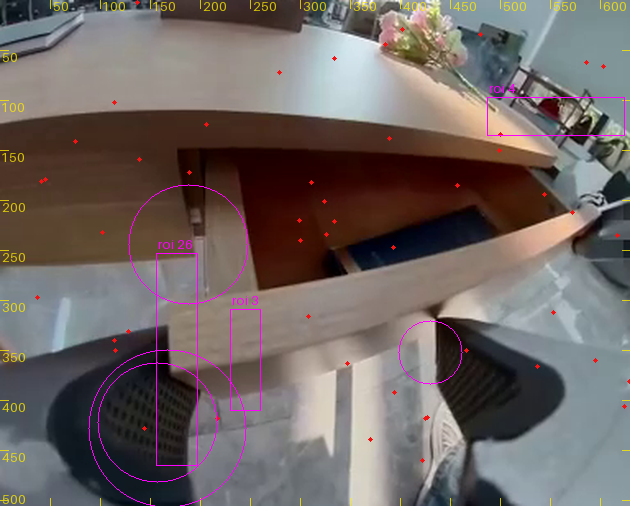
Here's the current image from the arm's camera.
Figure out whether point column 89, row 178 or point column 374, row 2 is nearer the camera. point column 89, row 178
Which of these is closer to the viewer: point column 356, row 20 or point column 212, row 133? point column 212, row 133
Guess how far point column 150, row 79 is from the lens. around 7.5 cm
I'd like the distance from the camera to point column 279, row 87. around 9.5 cm
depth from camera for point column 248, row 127 around 7.8 cm
